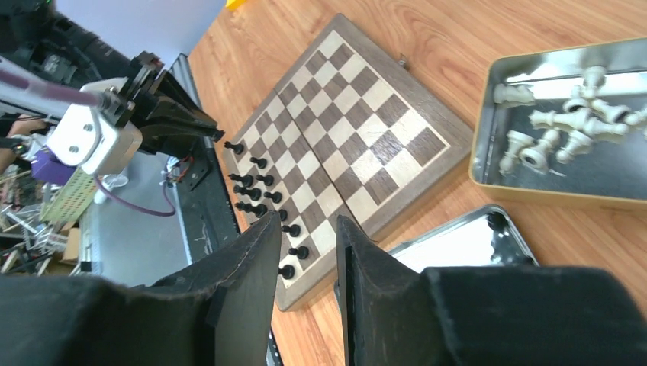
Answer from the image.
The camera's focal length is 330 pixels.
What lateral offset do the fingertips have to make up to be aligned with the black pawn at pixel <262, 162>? 3.1 in to the left
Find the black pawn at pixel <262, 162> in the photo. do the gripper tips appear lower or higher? lower
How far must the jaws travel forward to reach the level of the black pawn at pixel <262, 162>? 9.4 in
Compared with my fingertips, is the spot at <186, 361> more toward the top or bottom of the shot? bottom
